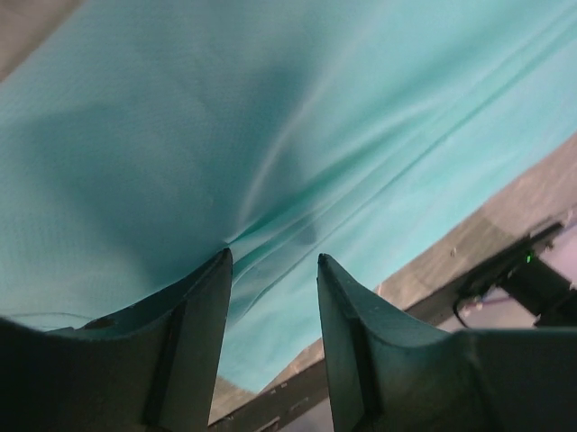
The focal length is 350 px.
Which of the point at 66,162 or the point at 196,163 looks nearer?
the point at 66,162

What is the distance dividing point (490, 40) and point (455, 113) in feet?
0.112

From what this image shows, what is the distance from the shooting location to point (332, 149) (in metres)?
0.142

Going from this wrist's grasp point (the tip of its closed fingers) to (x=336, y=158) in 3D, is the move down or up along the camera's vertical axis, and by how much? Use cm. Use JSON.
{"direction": "up", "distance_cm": 4.2}

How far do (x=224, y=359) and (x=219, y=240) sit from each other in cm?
9.8

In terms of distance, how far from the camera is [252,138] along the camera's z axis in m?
0.117

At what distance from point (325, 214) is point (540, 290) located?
39.7cm

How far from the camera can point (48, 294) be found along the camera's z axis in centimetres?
11.5

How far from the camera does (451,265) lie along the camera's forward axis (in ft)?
1.143

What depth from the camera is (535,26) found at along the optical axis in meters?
0.162

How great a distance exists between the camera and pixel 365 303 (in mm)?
91

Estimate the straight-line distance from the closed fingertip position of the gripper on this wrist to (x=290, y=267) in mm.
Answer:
28

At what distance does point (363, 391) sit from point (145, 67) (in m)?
0.088

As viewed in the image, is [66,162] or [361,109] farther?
[361,109]

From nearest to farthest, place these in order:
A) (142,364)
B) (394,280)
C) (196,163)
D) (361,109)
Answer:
1. (142,364)
2. (196,163)
3. (361,109)
4. (394,280)

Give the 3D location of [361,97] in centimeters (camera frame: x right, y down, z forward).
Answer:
(2.8, -4.6, 13.4)

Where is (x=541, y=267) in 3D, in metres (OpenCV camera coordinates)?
(0.317, 0.062, 0.435)

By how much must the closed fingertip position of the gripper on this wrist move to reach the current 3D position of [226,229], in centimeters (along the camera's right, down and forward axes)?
(-1.8, -1.3, -1.2)

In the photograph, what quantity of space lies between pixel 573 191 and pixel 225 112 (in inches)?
19.10

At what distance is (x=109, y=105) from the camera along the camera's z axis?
0.293 ft

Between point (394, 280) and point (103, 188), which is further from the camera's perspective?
point (394, 280)

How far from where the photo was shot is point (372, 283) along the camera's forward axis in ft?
0.818

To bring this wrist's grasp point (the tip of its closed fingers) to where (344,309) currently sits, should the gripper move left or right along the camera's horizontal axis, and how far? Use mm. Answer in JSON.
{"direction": "right", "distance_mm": 20}

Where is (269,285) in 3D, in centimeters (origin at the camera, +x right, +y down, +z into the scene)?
(-0.9, 3.4, 17.6)

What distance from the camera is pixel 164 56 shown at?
0.290ft

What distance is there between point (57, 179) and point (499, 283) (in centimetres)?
51.2

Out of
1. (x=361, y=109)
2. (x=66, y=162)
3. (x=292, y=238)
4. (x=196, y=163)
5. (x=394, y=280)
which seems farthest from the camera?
(x=394, y=280)
